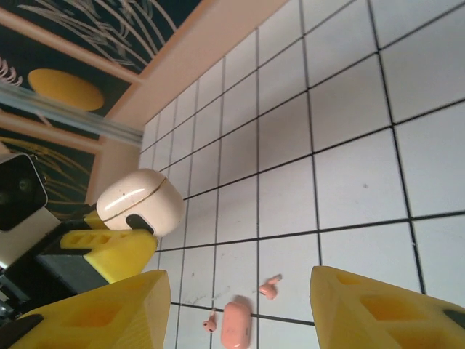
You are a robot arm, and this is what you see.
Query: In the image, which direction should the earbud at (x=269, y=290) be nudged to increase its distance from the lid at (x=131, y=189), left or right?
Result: right
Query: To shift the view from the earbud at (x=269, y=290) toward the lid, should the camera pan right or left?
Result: left
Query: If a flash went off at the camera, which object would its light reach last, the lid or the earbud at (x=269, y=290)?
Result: the earbud
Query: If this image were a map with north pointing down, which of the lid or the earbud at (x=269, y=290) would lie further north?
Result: the earbud
